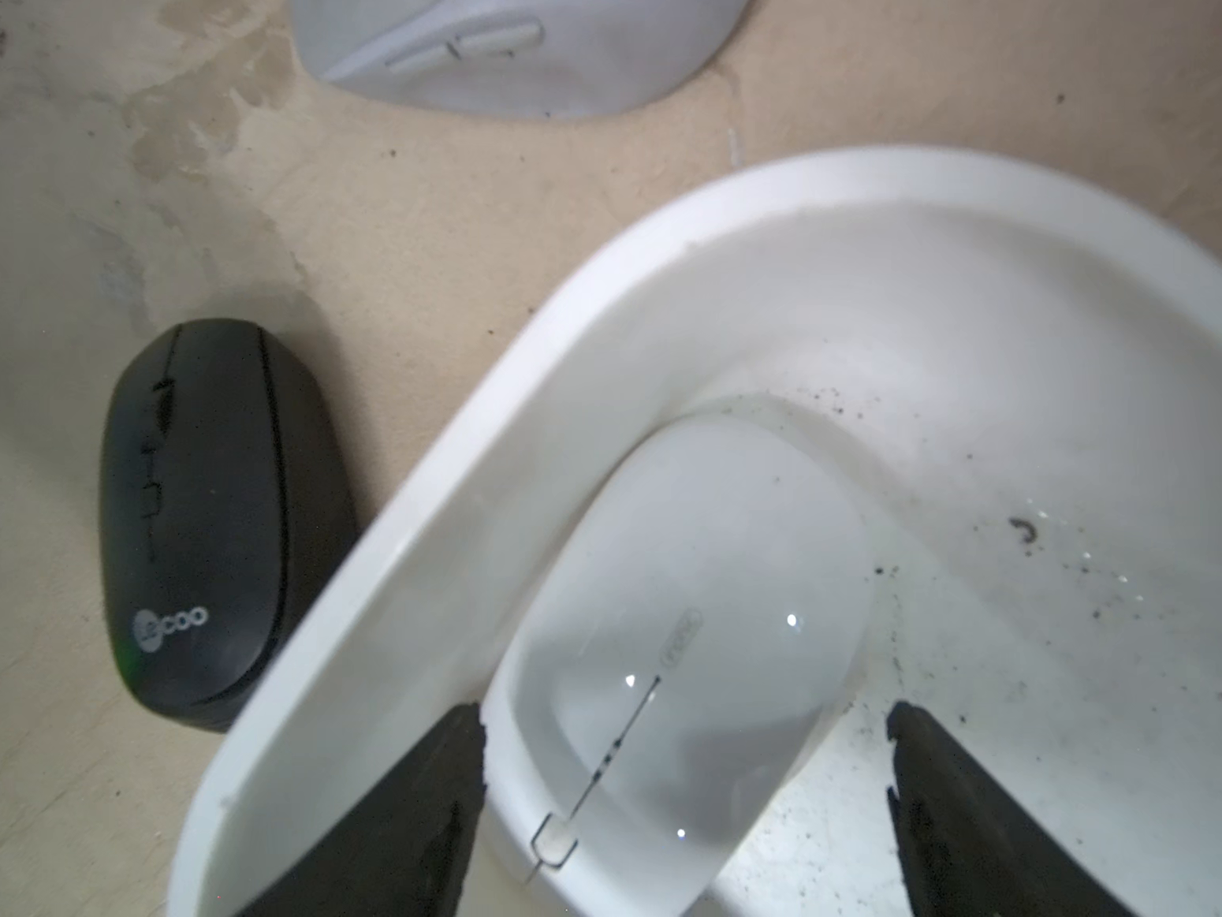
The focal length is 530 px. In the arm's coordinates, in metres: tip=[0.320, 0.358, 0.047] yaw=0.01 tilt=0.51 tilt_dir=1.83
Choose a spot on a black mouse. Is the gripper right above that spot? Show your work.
Black mouse: pixel (230, 531)
Where the gripper would land: (691, 739)
Gap right in the image ≈ -0.105 m
Gap up in the image ≈ 0.031 m
Image right, in the arm's axes = (cos(yaw), sin(yaw)) = (cos(0.01), sin(0.01)) = (1.000, 0.010)
Image up, in the arm's axes = (-sin(yaw), cos(yaw)) = (-0.010, 1.000)
Move = gap right * image right + gap up * image up = -0.105 * (1.000, 0.010) + 0.031 * (-0.010, 1.000) = (-0.105, 0.030) m
New position = tip + move = (0.320, 0.358) + (-0.105, 0.030) = (0.215, 0.388) m
Distance to move = sqrt((-0.105)^2 + 0.030^2) = 0.109 m
Lined up (within 0.02 m)? 0.109 >= 0.02, so no
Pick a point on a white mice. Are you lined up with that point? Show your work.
White mice: pixel (676, 662)
Where the gripper would land: (691, 739)
Gap right in the image ≈ -0.002 m
Gap up in the image ≈ 0.013 m
Image right, in the arm's axes = (cos(yaw), sin(yaw)) = (cos(0.01), sin(0.01)) = (1.000, 0.010)
Image up, in the arm's axes = (-sin(yaw), cos(yaw)) = (-0.010, 1.000)
Move = gap right * image right + gap up * image up = -0.002 * (1.000, 0.010) + 0.013 * (-0.010, 1.000) = (-0.002, 0.013) m
New position = tip + move = (0.320, 0.358) + (-0.002, 0.013) = (0.318, 0.371) m
Distance to move = sqrt((-0.002)^2 + 0.013^2) = 0.013 m
Lined up (within 0.02 m)? 0.013 < 0.02, so yes
